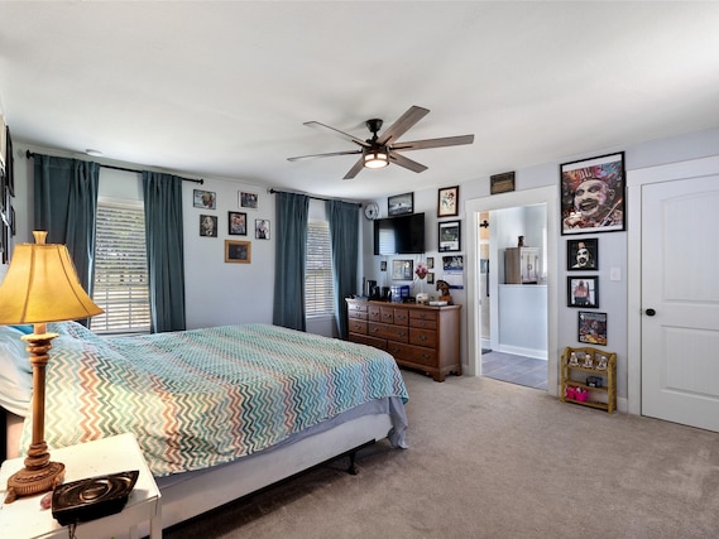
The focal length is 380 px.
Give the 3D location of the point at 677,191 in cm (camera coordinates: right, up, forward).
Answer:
(267, 66, 333)

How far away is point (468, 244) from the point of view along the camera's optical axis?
15.6 feet

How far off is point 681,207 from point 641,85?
1490 millimetres

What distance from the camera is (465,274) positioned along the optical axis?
4.81 m

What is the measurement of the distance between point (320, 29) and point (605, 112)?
2.19 m

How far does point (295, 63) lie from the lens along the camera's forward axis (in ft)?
6.70

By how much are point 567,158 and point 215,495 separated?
4.12m

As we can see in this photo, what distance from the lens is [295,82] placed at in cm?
225

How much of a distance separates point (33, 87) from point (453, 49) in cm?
250

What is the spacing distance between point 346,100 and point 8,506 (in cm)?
248

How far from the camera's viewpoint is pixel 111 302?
387 cm

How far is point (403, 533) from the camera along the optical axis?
192cm

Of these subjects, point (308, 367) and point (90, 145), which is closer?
point (308, 367)

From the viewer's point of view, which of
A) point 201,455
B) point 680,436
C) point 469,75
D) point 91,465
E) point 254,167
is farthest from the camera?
point 254,167

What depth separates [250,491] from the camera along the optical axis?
200cm

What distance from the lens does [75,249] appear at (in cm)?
351

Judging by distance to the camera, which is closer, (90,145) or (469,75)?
(469,75)

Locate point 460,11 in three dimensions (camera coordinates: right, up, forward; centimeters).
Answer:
(43, 111, 167)

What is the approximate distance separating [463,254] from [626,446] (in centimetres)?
253

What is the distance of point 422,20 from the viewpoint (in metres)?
1.72

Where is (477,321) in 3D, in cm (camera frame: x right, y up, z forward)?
(142, -63, 471)

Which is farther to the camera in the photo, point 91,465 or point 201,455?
point 201,455

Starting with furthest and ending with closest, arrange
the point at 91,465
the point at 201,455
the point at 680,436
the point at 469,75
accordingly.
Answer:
the point at 680,436 > the point at 469,75 > the point at 201,455 > the point at 91,465
